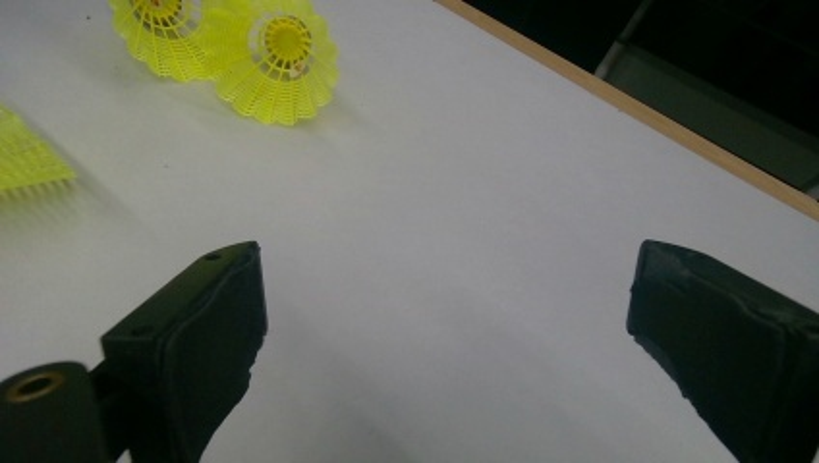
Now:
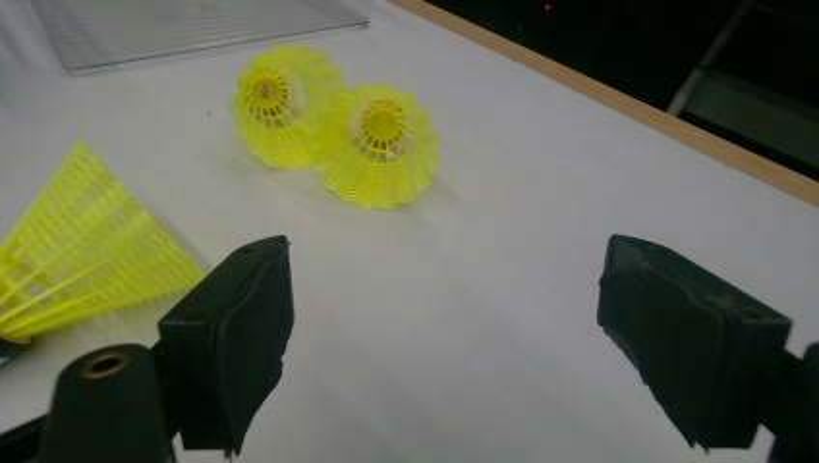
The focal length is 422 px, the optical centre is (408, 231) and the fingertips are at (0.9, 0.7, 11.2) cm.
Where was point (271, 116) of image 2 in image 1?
[163, 26]
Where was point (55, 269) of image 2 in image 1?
out of view
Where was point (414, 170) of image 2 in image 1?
[316, 88]
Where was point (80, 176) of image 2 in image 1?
out of view
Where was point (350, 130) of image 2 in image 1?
[249, 43]
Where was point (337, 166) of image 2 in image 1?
[234, 80]
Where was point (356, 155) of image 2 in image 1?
[256, 71]
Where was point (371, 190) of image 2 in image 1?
[272, 106]
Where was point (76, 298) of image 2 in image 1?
out of view
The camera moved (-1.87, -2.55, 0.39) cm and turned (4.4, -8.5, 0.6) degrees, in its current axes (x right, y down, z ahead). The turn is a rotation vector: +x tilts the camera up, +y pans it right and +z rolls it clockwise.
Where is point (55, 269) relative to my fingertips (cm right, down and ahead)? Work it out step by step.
Same point in image 1: out of view, so can't triangulate
Depth by eye ≈ 13.8 cm
Right of the camera ≈ -11.7 cm
Down from the camera ≈ 1.3 cm
From the fingertips = (right, down, depth) - fingertips = (-11.7, 1.3, 13.8) - (0.9, 0.7, 11.2) = (-12.6, 0.6, 2.6) cm
Between the fingers? no
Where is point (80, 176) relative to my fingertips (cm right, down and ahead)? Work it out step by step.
Same point in image 1: out of view, so can't triangulate
Depth by eye ≈ 13.2 cm
Right of the camera = (x - centre x) * depth / focal length = (80 - 408) * 13.2 / 422 = -10.3 cm
Down from the camera = (y - centre y) * depth / focal length = (176 - 231) * 13.2 / 422 = -1.7 cm
From the fingertips = (right, down, depth) - fingertips = (-10.3, -1.7, 13.2) - (0.9, 0.7, 11.2) = (-11.2, -2.4, 2.0) cm
Between the fingers? no
